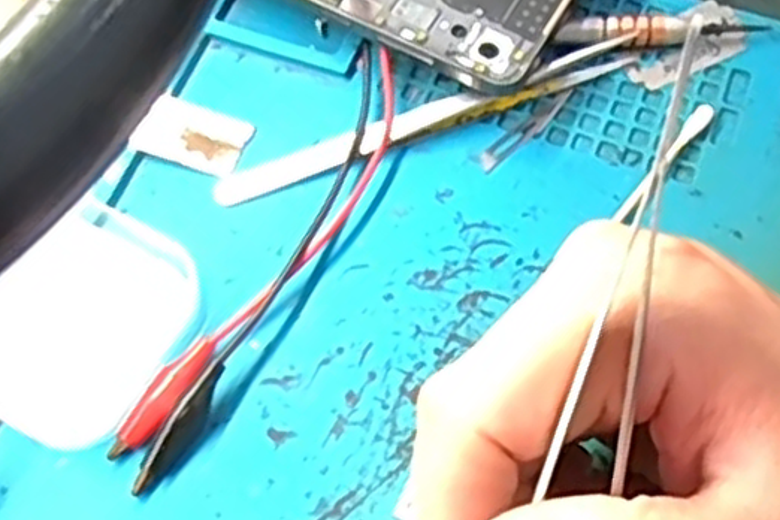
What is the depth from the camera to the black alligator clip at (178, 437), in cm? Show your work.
Edge pixels: (224, 362), (134, 496)
Physical size parallel to the image plane ≈ 4.3 cm
Apparent size = √((224 - 134)² + (496 - 362)²) = 161 px
Focal length ≈ 960 px
Distance = focal length × physical size / apparent size = 960 × 4.3 / 161 = 25.6 cm
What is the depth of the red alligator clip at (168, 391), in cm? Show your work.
Edge pixels: (207, 336), (115, 459)
Physical size parallel to the image plane ≈ 4.1 cm
Apparent size = √((207 - 115)² + (459 - 336)²) = 154 px
Distance = focal length × physical size / apparent size = 960 × 4.1 / 154 = 25.6 cm
